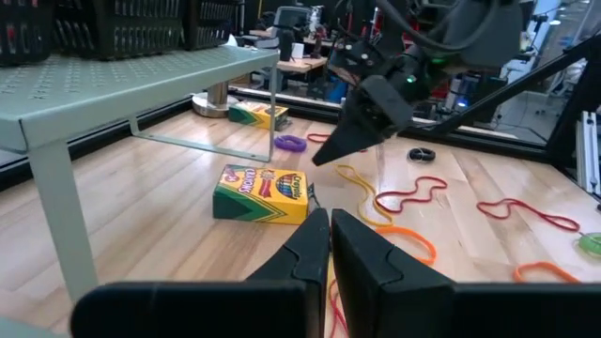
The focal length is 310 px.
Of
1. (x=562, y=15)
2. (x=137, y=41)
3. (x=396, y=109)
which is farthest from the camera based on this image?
(x=562, y=15)

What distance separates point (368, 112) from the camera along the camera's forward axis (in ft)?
0.99

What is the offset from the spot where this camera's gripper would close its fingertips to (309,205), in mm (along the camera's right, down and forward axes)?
(-3, 19, 239)

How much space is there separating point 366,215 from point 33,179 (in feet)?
1.25

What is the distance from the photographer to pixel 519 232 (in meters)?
0.36

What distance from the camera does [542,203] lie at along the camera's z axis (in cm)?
43.5

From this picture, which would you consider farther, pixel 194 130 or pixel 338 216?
pixel 194 130

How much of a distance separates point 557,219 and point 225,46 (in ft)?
1.60

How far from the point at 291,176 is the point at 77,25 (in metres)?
0.24

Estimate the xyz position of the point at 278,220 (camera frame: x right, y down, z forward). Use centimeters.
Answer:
(-2.6, 5.0, 31.7)

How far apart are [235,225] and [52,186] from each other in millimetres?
194

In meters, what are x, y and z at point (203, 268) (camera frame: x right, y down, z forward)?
(-0.083, 0.081, 0.252)

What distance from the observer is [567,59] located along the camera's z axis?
0.52 meters

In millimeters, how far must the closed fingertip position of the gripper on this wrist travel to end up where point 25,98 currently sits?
135

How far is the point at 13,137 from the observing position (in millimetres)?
108

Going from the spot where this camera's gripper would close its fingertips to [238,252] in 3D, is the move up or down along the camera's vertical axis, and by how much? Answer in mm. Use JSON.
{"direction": "down", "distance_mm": 53}

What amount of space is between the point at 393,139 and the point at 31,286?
22.27 inches

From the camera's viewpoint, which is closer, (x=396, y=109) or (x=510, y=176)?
(x=396, y=109)

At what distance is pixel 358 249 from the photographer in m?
0.07

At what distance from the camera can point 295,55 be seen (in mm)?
2060

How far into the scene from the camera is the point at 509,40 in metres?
0.26

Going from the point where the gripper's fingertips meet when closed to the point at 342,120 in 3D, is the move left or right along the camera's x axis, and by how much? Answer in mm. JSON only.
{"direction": "right", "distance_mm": 32}

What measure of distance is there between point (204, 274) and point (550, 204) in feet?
1.57

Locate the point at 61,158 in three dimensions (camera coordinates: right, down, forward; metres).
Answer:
(-0.100, -0.006, 0.125)

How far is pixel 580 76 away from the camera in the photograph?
0.52 meters

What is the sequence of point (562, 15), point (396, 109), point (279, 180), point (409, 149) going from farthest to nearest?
point (562, 15) > point (409, 149) > point (279, 180) > point (396, 109)

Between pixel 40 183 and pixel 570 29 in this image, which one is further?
pixel 570 29
